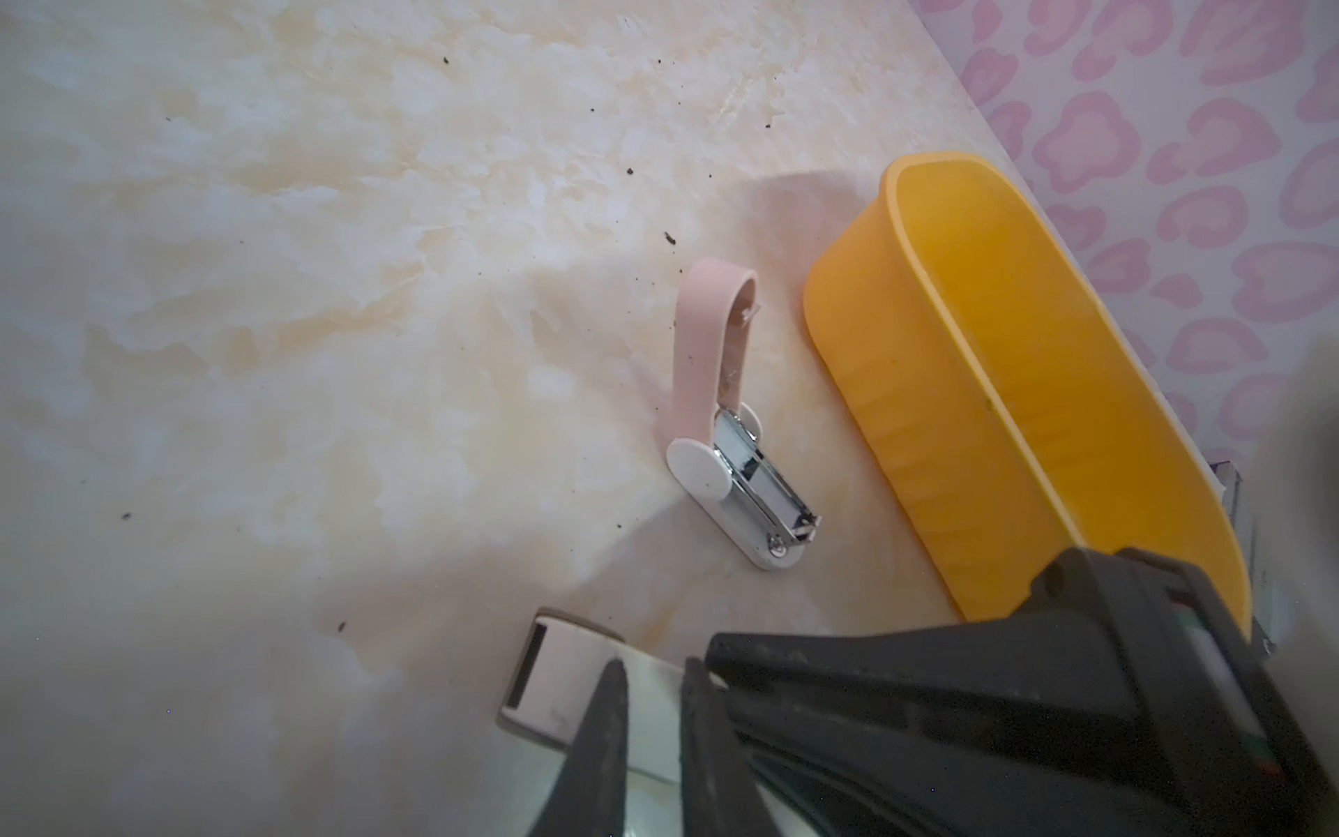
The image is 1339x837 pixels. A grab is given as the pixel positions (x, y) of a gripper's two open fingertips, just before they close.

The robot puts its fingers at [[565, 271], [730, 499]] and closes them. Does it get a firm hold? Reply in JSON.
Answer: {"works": false, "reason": "slips"}

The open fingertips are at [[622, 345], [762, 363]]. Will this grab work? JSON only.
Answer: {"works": true}

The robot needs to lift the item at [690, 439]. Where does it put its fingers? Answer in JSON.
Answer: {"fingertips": [[688, 557], [780, 431]]}

